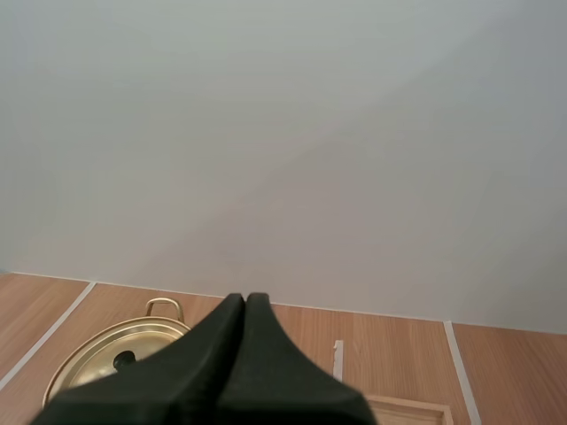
The depth of the surface at (486, 280) is forty-eight centimetres.
Of the surface at (172, 370) and the surface at (120, 71), nearest the camera position is the surface at (172, 370).
In the real scene, the surface at (411, 214) and the surface at (392, 253) are separated by seven centimetres, point to point.
From the lens, the surface at (128, 246) is about fifty-seven centimetres away.
The surface at (472, 217) lies at roughly forty-three centimetres from the camera.
The depth of the surface at (392, 253) is forty-eight centimetres.
From where the picture was taken, the surface at (411, 214) is about forty-five centimetres away.
In the real scene, the surface at (472, 217) and the surface at (120, 71) are separated by forty-seven centimetres, point to point.
